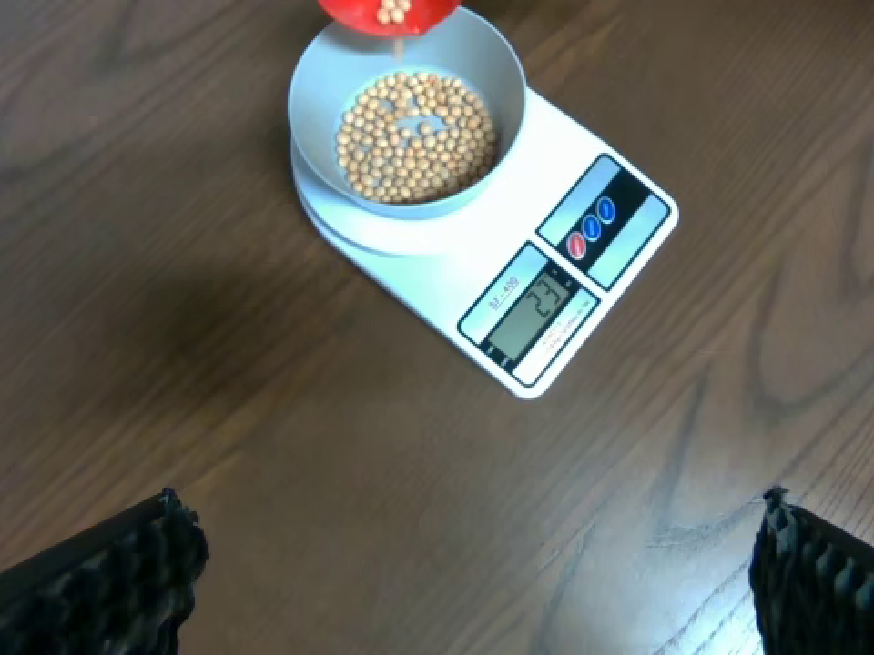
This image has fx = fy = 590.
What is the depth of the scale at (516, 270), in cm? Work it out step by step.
Real size ≈ 15.2 cm
Opposite edges: (396, 295), (551, 105)
Size in the image = √((551 − 396)² + (295 − 105)²) = 245 px
Distance from the camera = focal length × real size / size in the image = 590 × 15.2 / 245 = 36.6 cm
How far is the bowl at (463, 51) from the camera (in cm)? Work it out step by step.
Real size ≈ 12.0 cm
Opposite edges: (291, 132), (524, 102)
Size in the image = √((524 − 291)² + (132 − 102)²) = 235 px
Distance from the camera = focal length × real size / size in the image = 590 × 12.0 / 235 = 30.1 cm
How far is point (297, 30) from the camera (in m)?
0.402
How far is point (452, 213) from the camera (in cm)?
32.7
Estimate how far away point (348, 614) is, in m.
0.321
